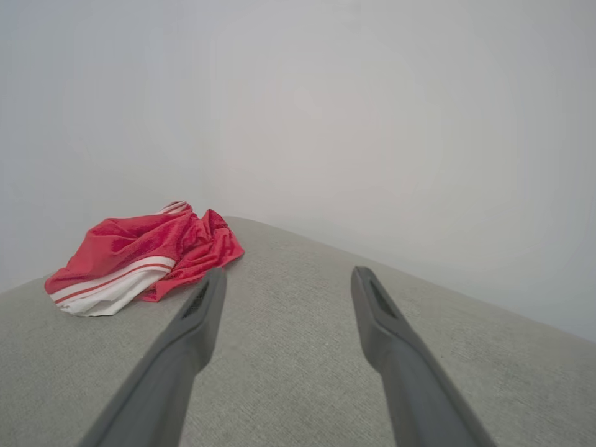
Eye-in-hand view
How far off is pixel (330,380) from the garment at (145,257) in m?

~0.253 m.

Depth reading at pixel (352,400) in m?

~0.238 m.

How far away from the viewer does pixel (518,216) sit in m?

~0.429 m.

The garment at (145,257) and pixel (516,226): which is further from the camera?

Pixel (516,226).

Determine whether pixel (251,314) is positioned at a distance of less than 0.15 m from the camera.

No.

Any idea how far pixel (352,400) is from pixel (518,216) in m?

~0.353 m.

What distance separates pixel (330,380) from the camera in m?

~0.254 m.

Which object, pixel (267,138) or pixel (261,232), has more distance to the camera?

Pixel (267,138).

